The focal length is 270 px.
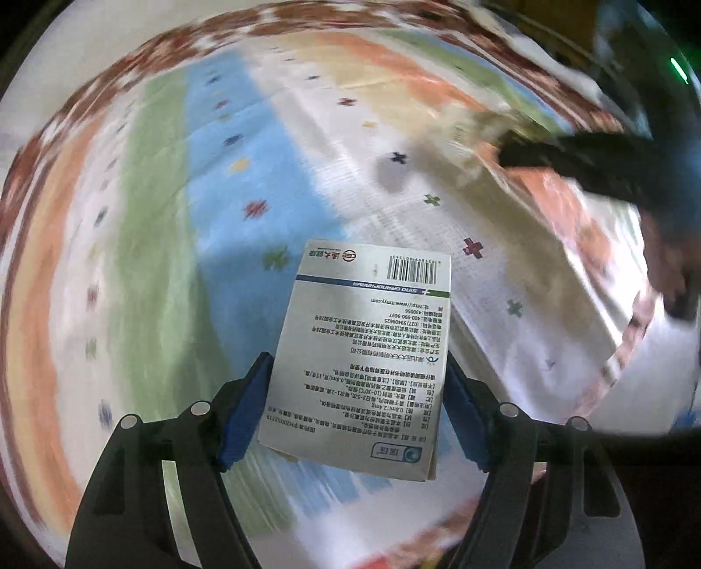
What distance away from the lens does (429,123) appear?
0.280 m

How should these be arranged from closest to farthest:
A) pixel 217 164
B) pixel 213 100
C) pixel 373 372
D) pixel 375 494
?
pixel 373 372 < pixel 375 494 < pixel 217 164 < pixel 213 100

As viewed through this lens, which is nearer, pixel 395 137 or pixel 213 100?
pixel 395 137

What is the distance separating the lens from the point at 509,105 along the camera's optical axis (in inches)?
13.80

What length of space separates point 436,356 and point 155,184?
1.040 ft

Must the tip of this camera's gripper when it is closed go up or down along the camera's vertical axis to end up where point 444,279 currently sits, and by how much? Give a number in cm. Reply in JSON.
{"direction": "up", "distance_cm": 3.9}

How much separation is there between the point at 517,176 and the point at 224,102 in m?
0.407

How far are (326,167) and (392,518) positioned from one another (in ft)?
0.947

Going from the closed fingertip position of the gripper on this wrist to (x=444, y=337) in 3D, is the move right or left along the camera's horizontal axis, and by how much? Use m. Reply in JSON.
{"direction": "right", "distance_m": 0.036}

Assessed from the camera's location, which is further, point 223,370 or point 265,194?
point 265,194

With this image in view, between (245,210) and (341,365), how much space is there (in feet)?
0.558

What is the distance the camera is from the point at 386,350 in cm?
10.3

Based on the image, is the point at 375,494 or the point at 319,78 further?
the point at 319,78

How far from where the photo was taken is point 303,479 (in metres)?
0.133

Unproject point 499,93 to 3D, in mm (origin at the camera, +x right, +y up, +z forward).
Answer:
(287, 386, 368)

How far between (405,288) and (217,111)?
1.191 feet

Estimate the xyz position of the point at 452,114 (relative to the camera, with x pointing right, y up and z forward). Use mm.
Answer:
(136, 243, 299)

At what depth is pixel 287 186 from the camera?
8.78 inches

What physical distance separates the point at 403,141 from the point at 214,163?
205 millimetres

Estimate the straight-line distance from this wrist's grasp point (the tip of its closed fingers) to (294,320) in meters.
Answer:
0.037

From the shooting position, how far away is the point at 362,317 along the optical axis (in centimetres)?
11.1

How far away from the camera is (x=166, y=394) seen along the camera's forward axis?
145mm

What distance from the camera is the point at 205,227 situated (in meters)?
0.202

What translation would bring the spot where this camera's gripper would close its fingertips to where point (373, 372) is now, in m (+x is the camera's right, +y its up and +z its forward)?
(0.008, 0.003, -0.030)

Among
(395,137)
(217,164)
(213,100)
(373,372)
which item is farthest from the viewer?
(213,100)

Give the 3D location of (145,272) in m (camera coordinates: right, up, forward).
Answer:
(-0.182, 0.015, 0.182)

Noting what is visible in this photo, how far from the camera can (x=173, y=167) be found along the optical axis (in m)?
0.233
